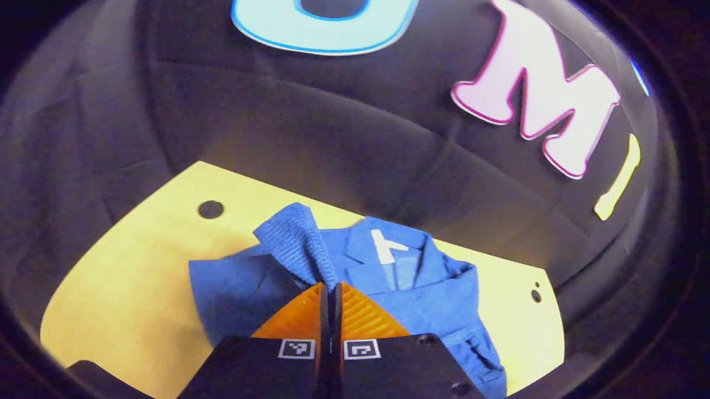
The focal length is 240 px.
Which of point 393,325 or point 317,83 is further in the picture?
point 317,83

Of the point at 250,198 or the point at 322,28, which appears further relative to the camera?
the point at 250,198

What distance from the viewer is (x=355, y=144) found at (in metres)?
0.415

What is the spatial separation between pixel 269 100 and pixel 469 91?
34.4 cm

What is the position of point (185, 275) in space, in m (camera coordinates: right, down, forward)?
(-0.250, 0.131, 0.262)

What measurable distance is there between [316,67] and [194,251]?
0.393 metres

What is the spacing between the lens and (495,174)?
15.80 inches

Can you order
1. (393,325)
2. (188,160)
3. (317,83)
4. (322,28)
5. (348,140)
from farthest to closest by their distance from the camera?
(188,160) > (348,140) > (317,83) > (322,28) > (393,325)

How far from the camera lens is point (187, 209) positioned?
365 millimetres

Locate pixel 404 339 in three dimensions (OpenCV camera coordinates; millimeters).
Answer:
(21, 61, 74)

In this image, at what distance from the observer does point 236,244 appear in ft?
1.138

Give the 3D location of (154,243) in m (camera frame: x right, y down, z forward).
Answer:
(-0.336, 0.085, 0.277)

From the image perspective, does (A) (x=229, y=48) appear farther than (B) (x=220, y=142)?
No

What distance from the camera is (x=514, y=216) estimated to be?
1.518 feet

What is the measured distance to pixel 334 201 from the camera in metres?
0.525

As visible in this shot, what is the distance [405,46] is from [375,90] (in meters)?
0.100

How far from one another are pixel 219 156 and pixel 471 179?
55.5cm

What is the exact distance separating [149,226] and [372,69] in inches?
19.44

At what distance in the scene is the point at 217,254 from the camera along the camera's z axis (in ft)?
1.041

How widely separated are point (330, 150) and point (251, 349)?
0.405m

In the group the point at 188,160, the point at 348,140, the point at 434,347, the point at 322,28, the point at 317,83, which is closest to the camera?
the point at 434,347

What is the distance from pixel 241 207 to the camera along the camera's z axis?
42.1cm

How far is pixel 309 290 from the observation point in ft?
0.419
